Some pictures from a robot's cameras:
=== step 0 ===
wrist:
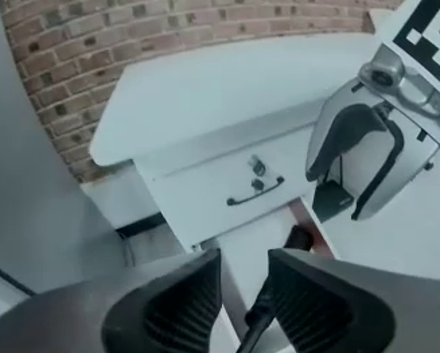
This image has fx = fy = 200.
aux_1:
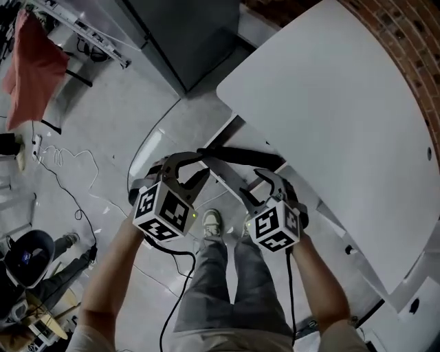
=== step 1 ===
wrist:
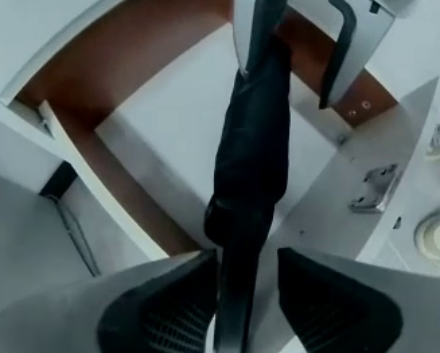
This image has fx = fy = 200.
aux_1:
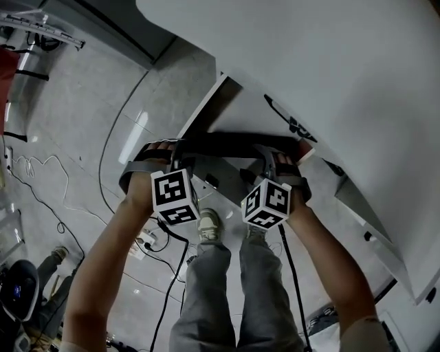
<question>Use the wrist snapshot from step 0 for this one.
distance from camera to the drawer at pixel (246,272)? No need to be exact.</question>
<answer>About 53 cm from the camera.</answer>
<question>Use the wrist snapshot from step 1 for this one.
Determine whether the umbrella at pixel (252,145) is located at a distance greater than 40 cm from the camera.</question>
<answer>no</answer>
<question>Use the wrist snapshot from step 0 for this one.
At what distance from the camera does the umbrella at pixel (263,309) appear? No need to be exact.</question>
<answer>38 cm or so.</answer>
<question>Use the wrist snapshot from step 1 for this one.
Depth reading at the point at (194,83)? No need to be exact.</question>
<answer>Looks like 30 cm.</answer>
